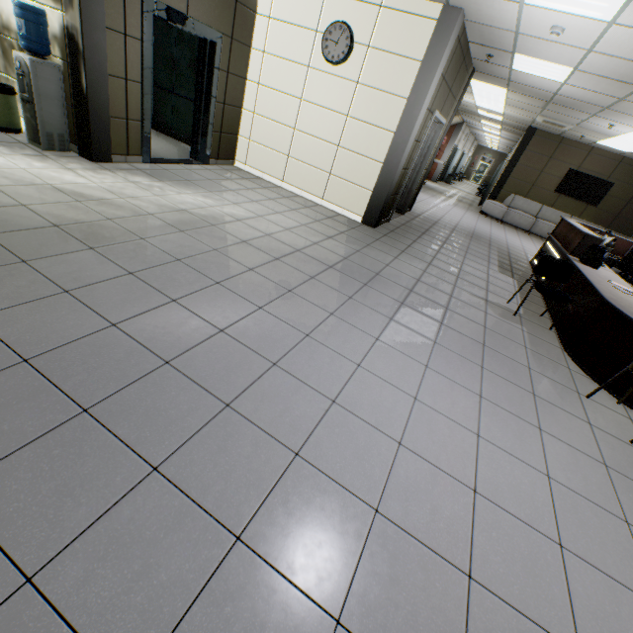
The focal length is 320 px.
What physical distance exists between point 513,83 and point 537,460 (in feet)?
27.6

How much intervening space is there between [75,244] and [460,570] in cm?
359

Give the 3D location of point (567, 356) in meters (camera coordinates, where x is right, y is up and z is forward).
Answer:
(3.13, -0.50, 3.96)

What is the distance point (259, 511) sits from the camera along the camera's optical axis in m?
1.47

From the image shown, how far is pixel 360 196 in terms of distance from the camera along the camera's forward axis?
6.11 meters

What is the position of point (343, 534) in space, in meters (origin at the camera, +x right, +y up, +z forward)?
(0.13, -1.03, 1.50)

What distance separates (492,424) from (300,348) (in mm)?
1611

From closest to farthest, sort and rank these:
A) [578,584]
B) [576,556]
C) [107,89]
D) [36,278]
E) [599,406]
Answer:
[578,584] < [576,556] < [36,278] < [599,406] < [107,89]

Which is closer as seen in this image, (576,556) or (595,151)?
(576,556)

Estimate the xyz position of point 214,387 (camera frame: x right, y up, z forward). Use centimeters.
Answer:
(-64, -44, 198)

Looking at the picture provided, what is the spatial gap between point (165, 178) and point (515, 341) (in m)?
5.51

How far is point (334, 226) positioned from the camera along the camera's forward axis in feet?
18.3

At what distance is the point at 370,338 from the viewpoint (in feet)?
9.70

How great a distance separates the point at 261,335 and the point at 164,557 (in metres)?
1.51

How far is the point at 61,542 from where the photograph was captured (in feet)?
3.89

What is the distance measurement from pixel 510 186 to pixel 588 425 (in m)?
12.7

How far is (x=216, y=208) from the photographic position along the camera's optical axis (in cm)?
455

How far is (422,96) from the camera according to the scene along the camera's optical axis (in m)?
5.05

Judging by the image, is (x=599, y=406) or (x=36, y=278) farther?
(x=599, y=406)

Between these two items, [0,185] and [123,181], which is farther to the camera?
[123,181]

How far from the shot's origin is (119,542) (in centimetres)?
124

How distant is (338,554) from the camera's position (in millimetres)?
1427

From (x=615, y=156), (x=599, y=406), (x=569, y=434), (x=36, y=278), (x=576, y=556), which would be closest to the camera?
(x=576, y=556)
